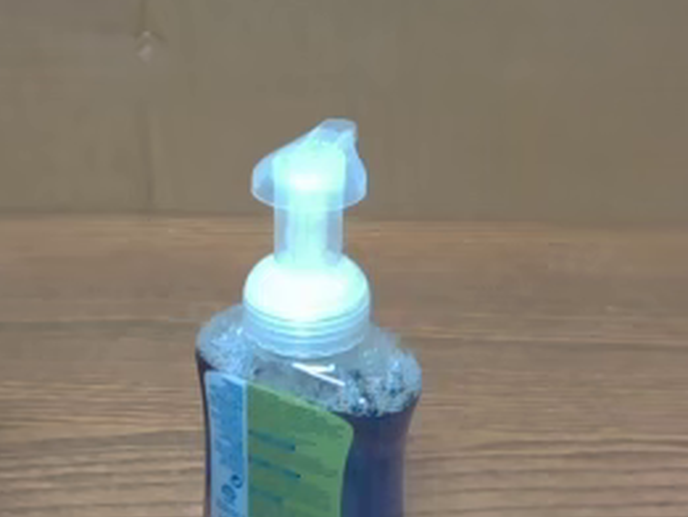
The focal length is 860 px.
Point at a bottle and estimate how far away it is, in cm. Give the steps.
Position in the image: (309, 375)
Edges: (199, 366), (417, 366)
Size in the image = 417 - 199 = 218 px
Actual size ~ 7.5 cm
Distance from the camera = focal length * actual size / size in the image = 860 * 7.5 / 218 = 29.6 cm
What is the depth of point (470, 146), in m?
0.610
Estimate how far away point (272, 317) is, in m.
0.277
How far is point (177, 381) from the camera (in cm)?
44.7
